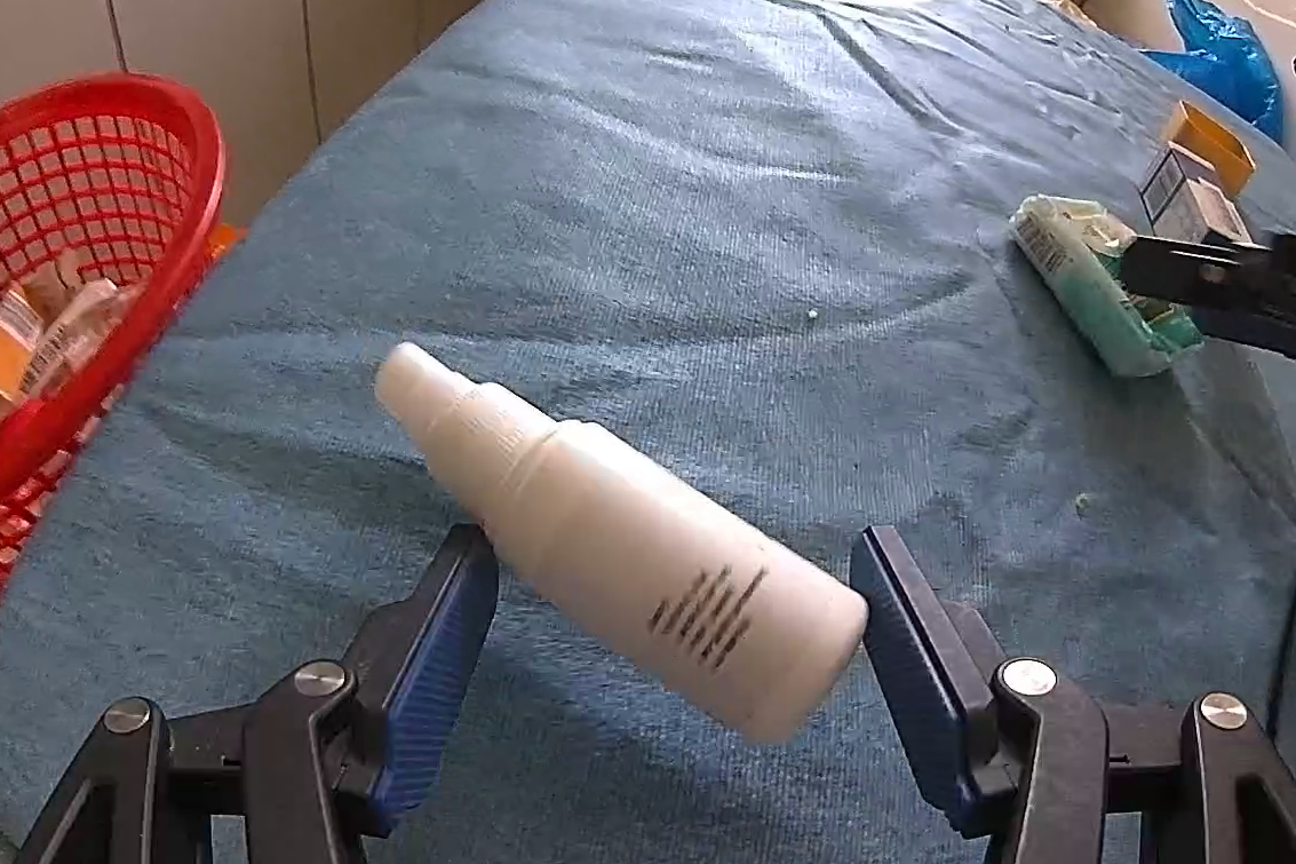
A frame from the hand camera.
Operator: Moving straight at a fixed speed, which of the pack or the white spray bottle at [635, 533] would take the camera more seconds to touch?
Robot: The pack
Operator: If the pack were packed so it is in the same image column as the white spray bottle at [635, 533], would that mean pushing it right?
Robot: No
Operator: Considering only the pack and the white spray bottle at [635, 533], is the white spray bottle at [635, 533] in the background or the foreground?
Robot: The foreground
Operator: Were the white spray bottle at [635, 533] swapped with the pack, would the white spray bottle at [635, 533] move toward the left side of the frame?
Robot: No
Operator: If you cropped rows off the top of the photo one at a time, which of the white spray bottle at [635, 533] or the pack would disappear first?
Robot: The pack
